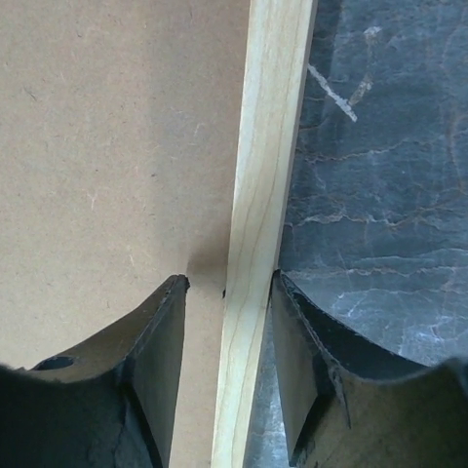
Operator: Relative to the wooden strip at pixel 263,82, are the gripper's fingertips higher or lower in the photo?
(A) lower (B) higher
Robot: (A) lower
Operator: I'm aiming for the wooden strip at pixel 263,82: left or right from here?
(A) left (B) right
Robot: (B) right
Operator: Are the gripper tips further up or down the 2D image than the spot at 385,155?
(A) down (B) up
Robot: (A) down
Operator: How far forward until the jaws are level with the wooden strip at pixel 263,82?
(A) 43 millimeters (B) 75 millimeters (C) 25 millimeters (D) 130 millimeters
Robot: (C) 25 millimeters
